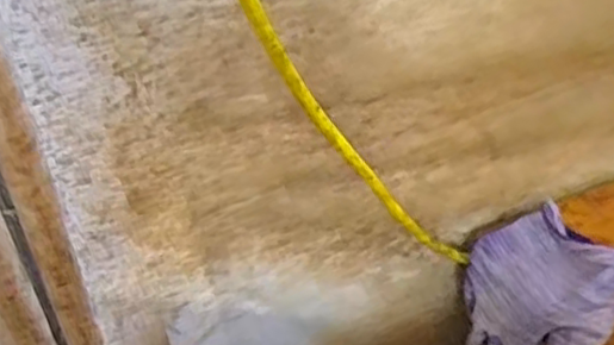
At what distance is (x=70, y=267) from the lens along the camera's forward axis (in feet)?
1.37

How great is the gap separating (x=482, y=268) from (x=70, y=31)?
0.32 m

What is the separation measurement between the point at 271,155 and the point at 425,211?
5.58 inches

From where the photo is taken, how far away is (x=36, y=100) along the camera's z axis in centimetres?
37.4

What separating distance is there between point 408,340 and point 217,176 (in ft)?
0.86

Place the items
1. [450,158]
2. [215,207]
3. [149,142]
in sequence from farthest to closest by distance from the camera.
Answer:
[450,158] > [215,207] > [149,142]

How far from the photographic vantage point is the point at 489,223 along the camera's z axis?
23.30 inches

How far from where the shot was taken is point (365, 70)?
0.45 m

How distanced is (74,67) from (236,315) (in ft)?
0.73

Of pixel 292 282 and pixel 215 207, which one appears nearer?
pixel 215 207

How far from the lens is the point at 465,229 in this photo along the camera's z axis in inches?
23.04

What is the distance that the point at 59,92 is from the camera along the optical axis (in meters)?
0.38

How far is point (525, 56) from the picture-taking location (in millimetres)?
505

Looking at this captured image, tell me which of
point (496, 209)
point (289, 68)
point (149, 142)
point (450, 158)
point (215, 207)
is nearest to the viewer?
point (289, 68)

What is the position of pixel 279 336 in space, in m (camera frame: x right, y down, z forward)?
(-0.019, 0.115, 0.564)

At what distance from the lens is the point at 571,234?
1.791 ft

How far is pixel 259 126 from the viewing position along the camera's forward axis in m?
0.44

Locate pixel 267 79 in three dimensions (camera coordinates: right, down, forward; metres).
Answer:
(-0.020, -0.048, 0.421)

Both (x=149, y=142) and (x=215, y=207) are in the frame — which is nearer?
(x=149, y=142)

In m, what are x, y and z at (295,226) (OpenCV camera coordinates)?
(-0.007, 0.034, 0.503)

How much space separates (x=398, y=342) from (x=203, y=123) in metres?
0.29

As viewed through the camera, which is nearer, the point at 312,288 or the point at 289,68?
the point at 289,68

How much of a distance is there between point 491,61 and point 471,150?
2.59 inches
